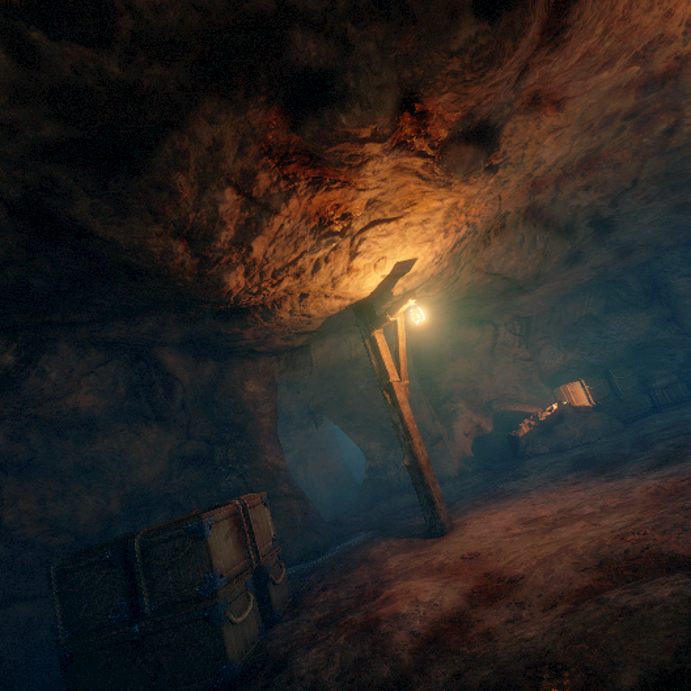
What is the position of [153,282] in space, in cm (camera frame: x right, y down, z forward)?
(-244, -81, 534)

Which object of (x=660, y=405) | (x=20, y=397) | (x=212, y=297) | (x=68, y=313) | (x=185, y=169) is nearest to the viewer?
(x=185, y=169)

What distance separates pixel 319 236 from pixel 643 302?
52.1ft

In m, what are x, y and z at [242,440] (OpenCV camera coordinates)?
(-2.57, 2.37, 10.49)

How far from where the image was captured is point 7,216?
14.0 feet

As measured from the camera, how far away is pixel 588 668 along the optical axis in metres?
2.71

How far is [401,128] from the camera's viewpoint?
14.1ft

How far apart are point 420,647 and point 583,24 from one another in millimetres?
6161

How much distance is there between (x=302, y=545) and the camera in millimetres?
9856

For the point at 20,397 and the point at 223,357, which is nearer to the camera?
the point at 20,397

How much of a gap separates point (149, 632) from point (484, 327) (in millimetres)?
14554

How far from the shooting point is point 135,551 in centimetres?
497

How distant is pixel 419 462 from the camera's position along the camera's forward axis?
7.73m

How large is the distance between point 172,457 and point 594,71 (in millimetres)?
10280

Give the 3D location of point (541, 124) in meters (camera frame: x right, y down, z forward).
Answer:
(2.73, -3.08, 5.81)

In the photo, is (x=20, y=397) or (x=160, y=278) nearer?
(x=160, y=278)

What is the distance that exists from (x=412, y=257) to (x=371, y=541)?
5919mm

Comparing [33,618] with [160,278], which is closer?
[160,278]

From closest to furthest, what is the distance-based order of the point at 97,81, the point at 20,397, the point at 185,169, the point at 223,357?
the point at 97,81
the point at 185,169
the point at 20,397
the point at 223,357

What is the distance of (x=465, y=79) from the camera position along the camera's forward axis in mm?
3907

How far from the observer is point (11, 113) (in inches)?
132

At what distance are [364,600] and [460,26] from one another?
6.33 meters

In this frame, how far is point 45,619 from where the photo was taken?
6770 millimetres
